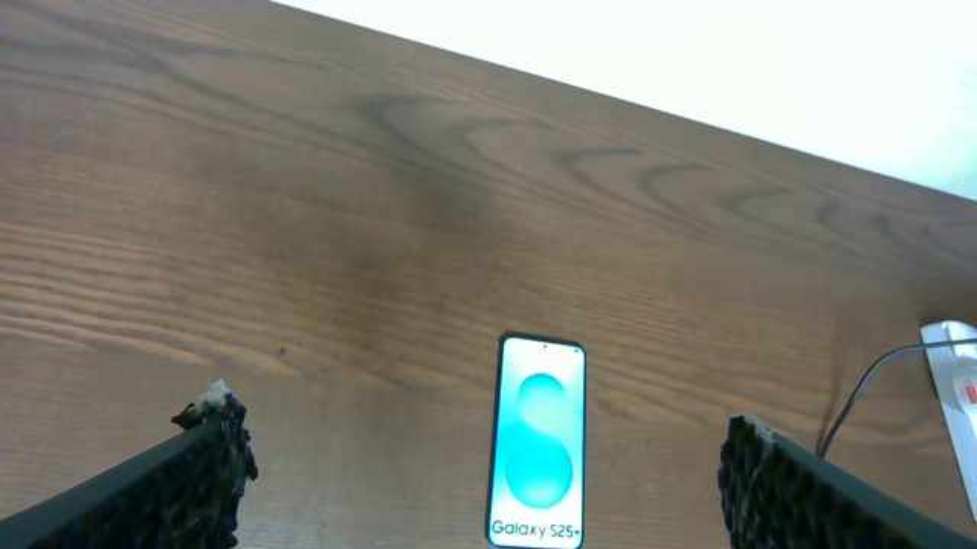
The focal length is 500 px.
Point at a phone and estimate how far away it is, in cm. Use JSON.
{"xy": [535, 513], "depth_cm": 37.5}
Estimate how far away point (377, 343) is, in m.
0.39
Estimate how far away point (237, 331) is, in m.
0.36
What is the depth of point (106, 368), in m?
0.33
